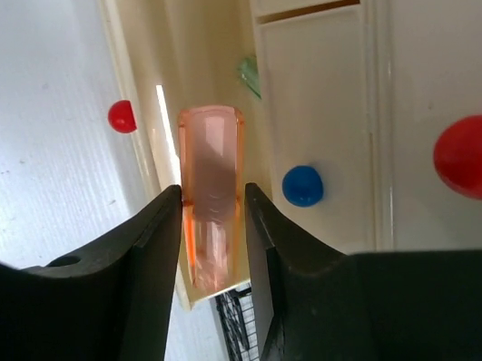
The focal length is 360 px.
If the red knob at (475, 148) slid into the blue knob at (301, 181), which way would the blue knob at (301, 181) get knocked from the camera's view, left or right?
Left
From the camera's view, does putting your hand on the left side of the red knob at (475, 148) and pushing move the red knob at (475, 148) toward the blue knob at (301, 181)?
No
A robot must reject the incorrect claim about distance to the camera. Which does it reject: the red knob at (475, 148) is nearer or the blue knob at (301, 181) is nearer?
The blue knob is nearer
